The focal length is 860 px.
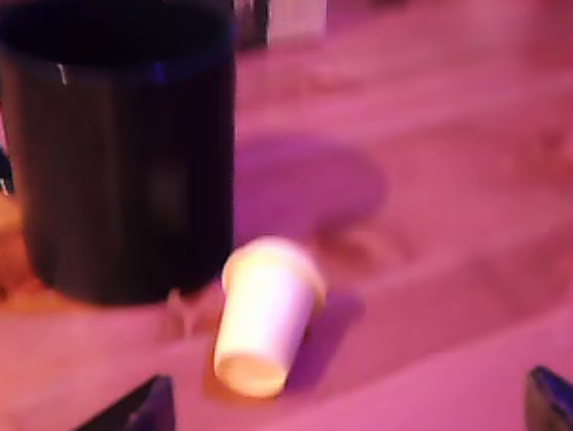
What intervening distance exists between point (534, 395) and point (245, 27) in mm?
389

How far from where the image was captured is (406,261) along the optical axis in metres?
0.348

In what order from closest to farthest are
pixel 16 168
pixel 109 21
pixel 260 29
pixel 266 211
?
pixel 16 168 → pixel 109 21 → pixel 266 211 → pixel 260 29

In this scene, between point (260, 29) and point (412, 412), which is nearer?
point (412, 412)

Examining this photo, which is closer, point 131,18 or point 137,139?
point 137,139

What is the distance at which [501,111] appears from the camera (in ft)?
1.498

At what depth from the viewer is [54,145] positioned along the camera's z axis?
0.917 ft

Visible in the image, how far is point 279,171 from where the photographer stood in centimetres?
39.6

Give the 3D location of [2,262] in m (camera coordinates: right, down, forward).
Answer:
(-0.108, 0.018, 0.332)

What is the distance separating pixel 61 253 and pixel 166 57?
8.7cm

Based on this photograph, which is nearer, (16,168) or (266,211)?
(16,168)

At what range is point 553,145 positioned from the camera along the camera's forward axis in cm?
43.0

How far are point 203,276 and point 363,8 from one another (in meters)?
0.296

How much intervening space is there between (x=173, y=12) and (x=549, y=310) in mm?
182

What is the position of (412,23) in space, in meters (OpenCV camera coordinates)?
(0.080, -0.122, 0.546)

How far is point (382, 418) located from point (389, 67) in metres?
0.260

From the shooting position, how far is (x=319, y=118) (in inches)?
17.28

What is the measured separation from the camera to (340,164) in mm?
405

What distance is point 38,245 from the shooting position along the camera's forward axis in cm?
31.3

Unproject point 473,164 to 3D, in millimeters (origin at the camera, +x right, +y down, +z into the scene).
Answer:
(90, -25, 412)

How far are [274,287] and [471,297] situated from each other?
3.51 inches

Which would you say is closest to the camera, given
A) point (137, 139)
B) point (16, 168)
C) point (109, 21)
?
point (137, 139)

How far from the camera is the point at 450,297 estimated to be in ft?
1.087
